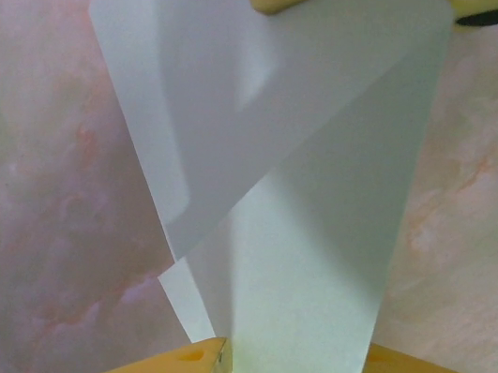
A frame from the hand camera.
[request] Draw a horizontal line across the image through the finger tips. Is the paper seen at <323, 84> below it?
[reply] No.
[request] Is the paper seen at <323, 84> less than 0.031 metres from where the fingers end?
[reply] No.
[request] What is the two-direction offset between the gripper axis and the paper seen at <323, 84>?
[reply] 0.011 metres right, 0.054 metres up.
